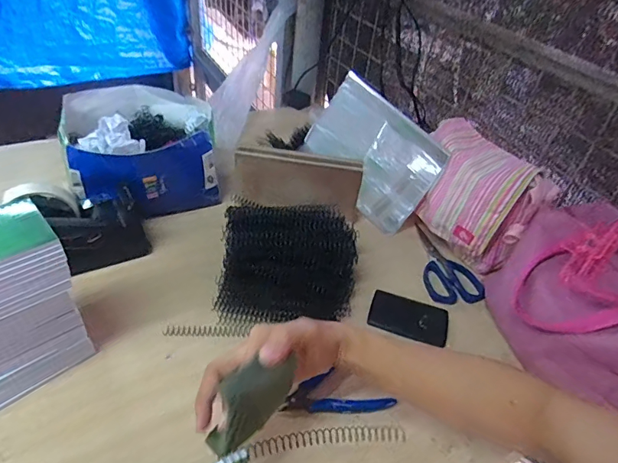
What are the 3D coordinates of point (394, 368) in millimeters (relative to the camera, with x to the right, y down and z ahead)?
(81, 130, 409)

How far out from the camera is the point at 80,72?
1.795m

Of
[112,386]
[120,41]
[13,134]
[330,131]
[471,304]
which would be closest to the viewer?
[112,386]

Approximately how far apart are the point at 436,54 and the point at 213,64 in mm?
1400

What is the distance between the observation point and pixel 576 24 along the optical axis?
547mm

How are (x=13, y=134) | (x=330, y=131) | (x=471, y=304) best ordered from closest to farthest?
(x=471, y=304) → (x=330, y=131) → (x=13, y=134)

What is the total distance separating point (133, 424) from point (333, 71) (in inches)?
37.23

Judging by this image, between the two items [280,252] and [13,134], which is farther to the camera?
[13,134]

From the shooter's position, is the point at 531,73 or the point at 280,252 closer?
the point at 280,252

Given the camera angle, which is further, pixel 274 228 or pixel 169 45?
pixel 169 45

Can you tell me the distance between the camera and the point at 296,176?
2.181ft

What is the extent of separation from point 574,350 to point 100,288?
22.89 inches

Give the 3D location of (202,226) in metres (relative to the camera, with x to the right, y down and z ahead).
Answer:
(-0.166, -0.008, 0.669)

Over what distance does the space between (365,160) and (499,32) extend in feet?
0.931

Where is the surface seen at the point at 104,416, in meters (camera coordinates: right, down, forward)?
(-0.209, 0.189, 0.438)

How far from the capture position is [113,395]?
45.6 centimetres

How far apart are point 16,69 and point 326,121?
1395 millimetres

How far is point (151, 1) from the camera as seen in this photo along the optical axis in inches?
73.34

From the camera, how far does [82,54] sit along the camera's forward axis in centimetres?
178.6

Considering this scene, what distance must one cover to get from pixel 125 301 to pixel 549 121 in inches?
25.98

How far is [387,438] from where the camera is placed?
39.5 cm

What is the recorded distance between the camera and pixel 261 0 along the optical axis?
1.235 m

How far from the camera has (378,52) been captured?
0.934 meters
